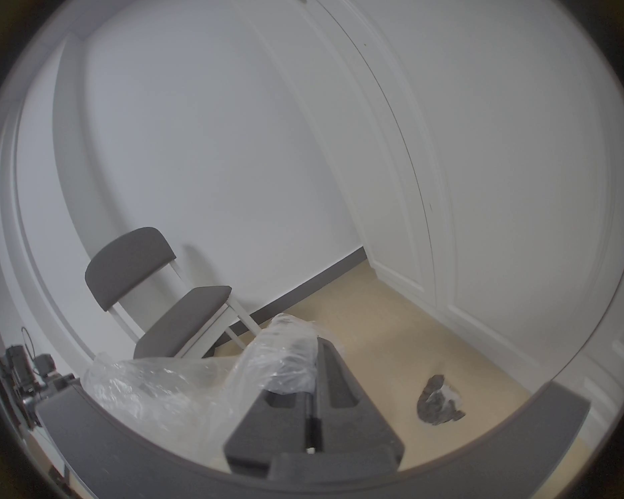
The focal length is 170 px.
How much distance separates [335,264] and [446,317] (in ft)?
2.131

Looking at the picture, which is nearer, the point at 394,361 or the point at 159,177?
the point at 394,361

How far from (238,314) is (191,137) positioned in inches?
32.33

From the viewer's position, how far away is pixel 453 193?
249 mm

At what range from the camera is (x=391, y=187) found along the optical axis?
40.0 centimetres

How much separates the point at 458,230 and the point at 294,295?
866 millimetres

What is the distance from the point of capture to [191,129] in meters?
0.609

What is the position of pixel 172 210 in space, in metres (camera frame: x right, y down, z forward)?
(-0.679, -0.193, 0.686)

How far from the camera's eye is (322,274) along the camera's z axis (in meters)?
0.999

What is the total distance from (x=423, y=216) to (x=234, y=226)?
2.547ft

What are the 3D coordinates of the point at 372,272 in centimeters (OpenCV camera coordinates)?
(33.6, 12.7, 93.0)

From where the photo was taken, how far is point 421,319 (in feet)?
1.802

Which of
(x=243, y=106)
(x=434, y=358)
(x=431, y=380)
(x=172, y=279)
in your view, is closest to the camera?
(x=431, y=380)

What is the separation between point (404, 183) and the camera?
35.3 centimetres

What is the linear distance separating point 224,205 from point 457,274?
91.3 centimetres

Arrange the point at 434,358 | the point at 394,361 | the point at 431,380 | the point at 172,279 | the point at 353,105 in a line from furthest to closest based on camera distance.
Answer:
the point at 172,279
the point at 394,361
the point at 434,358
the point at 353,105
the point at 431,380

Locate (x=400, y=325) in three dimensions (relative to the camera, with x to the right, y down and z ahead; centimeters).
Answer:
(33.4, 28.6, 57.5)

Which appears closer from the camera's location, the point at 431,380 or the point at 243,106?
the point at 431,380

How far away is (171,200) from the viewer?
2.207 ft

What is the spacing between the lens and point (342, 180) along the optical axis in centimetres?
62.4

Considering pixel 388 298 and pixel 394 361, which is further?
pixel 388 298

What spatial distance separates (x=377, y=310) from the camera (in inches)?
27.09

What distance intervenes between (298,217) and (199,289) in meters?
0.567
